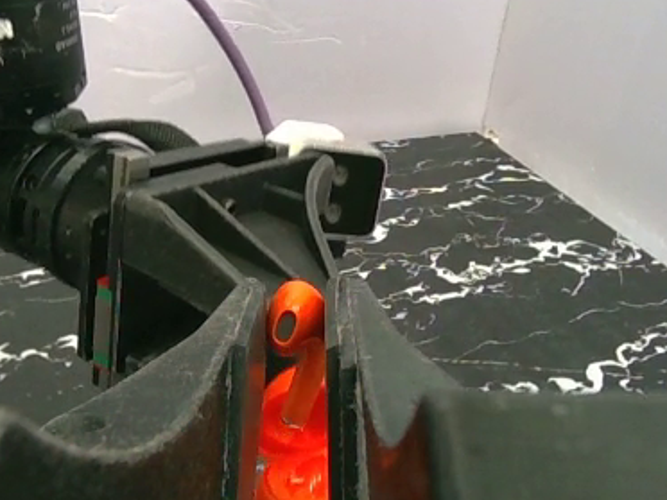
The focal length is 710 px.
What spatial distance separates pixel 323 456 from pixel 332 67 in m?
0.65

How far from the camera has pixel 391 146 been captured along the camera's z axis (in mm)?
797

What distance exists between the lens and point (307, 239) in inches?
8.98

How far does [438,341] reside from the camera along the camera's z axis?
51.3 centimetres

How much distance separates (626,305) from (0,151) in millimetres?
489

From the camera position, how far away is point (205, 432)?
7.1 centimetres

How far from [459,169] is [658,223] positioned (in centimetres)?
20.7

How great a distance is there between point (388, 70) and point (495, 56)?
5.87 inches

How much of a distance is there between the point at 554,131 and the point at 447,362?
1.287ft

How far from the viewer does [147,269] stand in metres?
0.20

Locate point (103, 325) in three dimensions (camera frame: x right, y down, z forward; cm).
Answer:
(-7.0, 2.3, 21.5)

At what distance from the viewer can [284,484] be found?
0.16 meters

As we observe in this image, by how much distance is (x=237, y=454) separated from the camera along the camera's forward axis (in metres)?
0.09

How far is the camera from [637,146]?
68.6 cm

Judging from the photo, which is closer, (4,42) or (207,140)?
(4,42)

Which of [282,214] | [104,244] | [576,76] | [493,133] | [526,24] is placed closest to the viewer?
[104,244]

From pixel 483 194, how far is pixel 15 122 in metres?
0.54

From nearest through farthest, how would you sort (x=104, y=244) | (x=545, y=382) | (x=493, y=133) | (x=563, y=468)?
(x=563, y=468), (x=104, y=244), (x=545, y=382), (x=493, y=133)

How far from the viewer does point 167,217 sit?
19.2 centimetres

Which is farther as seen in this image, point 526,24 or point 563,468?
point 526,24

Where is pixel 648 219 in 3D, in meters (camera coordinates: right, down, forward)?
(0.307, -0.030, 0.684)

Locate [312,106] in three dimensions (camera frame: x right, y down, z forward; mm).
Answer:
(-23, -159, 777)

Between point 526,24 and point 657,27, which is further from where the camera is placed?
point 526,24
